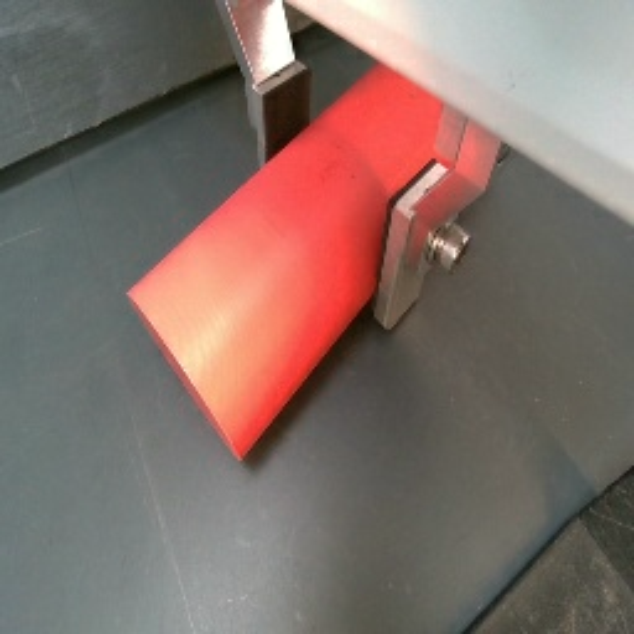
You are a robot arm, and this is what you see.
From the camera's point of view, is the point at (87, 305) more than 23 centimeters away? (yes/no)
No
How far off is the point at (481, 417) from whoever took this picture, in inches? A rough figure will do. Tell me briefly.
The z-distance from the camera to the point at (481, 417) is 5 inches.
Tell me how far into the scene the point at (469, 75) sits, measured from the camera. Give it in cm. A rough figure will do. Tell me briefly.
The depth of the point at (469, 75) is 6 centimeters.
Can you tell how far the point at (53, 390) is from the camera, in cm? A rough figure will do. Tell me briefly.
The camera sees the point at (53, 390) at a depth of 14 centimeters.
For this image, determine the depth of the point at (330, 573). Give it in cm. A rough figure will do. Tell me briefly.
The point at (330, 573) has a depth from the camera of 11 centimeters.
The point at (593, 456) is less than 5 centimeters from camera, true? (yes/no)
No
